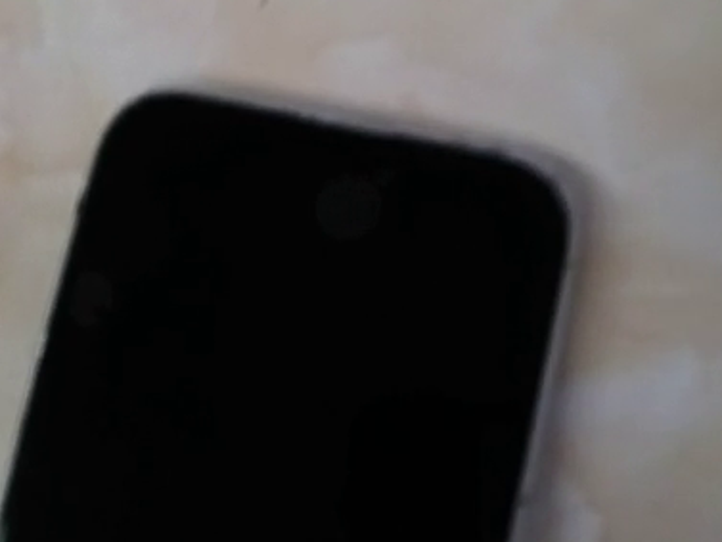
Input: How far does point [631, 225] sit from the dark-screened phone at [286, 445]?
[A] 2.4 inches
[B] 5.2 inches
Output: A
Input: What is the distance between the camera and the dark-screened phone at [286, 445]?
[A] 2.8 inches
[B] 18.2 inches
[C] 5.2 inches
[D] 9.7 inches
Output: C
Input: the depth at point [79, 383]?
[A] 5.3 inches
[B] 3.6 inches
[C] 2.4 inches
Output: A
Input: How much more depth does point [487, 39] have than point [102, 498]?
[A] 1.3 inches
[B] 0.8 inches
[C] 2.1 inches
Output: B
